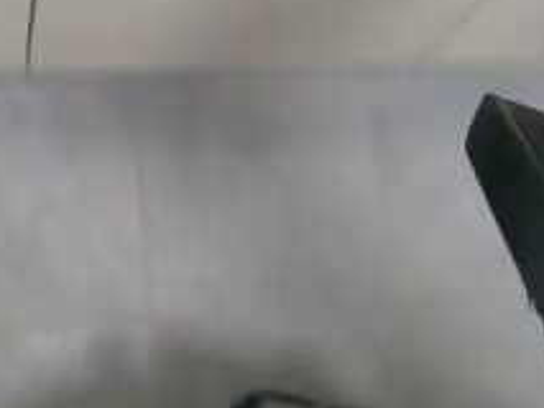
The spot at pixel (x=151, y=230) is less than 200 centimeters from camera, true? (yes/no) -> yes
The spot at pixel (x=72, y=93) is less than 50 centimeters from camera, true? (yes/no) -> no
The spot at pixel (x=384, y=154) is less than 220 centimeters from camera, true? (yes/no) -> yes
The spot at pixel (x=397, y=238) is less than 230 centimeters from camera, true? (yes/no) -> yes
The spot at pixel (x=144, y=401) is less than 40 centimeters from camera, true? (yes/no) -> no
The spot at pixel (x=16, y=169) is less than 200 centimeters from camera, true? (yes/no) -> yes
